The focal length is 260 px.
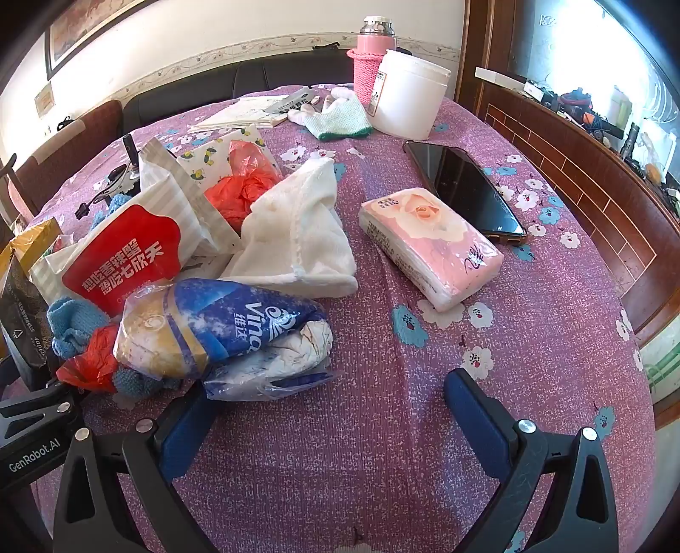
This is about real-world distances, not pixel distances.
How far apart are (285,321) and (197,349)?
33 mm

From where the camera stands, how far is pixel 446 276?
4.65 inches

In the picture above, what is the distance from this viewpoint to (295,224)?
11.5 cm

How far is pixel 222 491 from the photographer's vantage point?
79 mm

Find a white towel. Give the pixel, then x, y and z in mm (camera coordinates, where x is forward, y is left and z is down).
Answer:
[297,229], at (115, 17, -29)

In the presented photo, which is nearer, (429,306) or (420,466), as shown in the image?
(420,466)

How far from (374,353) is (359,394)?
21 millimetres

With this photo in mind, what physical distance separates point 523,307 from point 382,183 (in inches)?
5.71

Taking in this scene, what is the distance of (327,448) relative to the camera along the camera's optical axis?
93mm

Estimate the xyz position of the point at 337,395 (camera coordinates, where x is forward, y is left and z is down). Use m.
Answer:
(0.107, -0.001, 0.044)

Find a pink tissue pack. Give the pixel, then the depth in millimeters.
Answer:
[429,246], 126 millimeters

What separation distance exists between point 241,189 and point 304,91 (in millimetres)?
291

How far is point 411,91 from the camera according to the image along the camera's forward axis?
21.4 centimetres

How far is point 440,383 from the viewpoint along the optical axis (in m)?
0.108

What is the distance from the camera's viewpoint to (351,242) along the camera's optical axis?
0.540 feet

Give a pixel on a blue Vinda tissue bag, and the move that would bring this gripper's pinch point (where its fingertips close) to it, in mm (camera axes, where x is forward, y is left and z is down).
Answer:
(221, 327), offset (-47, 40, -25)

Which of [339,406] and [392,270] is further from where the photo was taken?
[392,270]

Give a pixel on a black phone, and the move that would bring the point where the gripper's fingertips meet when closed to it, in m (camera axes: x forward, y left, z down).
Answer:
(463,187), offset (0.068, -0.111, -0.130)

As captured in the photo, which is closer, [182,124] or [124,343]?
[124,343]

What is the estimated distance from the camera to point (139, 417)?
0.306ft

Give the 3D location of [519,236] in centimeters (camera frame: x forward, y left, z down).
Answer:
(16.1, -14.1, -4.4)
